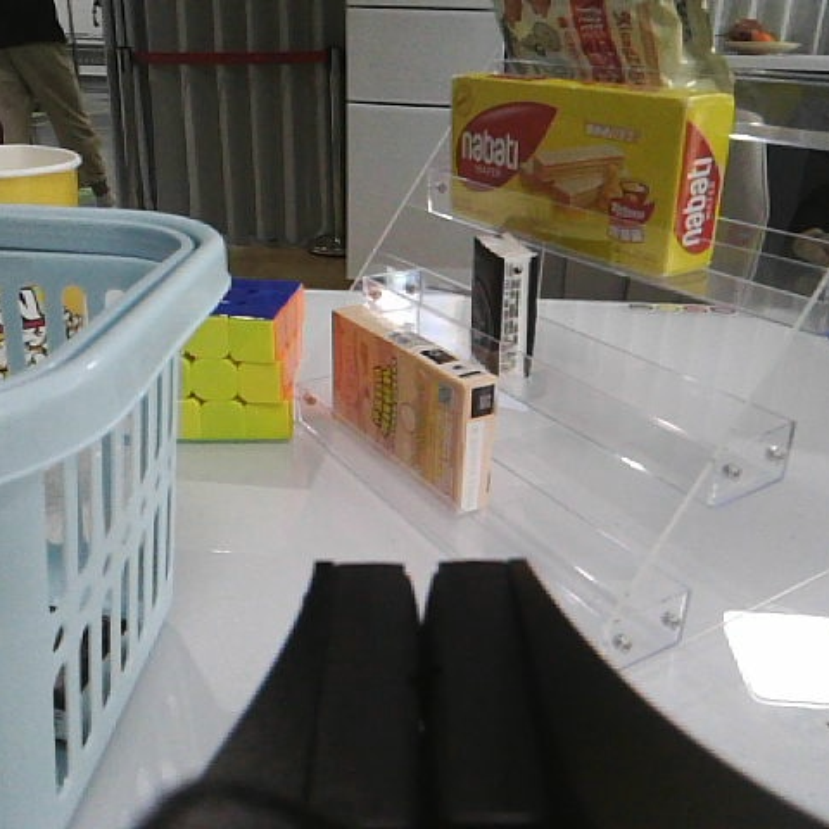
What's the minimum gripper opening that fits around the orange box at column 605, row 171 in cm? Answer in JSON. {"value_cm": 9.1}
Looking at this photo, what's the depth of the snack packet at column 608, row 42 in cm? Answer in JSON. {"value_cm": 48.6}
